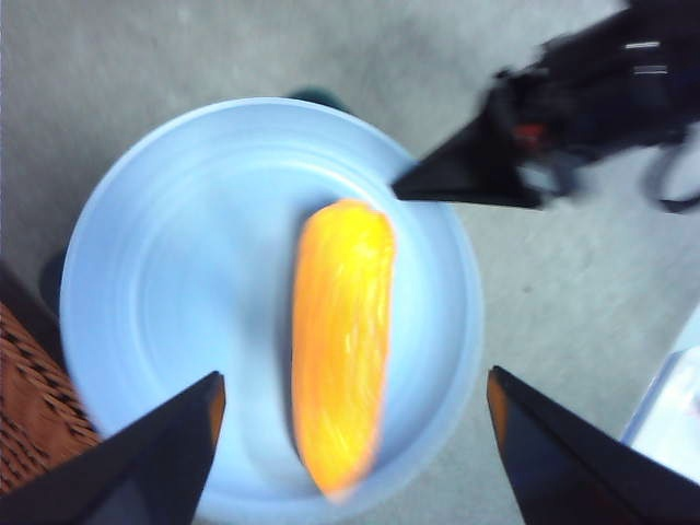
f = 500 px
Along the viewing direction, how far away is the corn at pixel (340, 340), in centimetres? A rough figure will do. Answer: roughly 22 cm
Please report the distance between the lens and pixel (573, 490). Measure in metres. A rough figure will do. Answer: roughly 0.08 m
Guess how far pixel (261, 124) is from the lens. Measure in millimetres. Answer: roughly 251 mm
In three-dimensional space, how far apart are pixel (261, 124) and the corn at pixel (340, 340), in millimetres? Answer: roughly 116 mm
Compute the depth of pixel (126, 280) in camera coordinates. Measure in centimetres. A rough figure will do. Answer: roughly 23 cm
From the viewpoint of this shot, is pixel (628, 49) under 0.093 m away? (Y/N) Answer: N
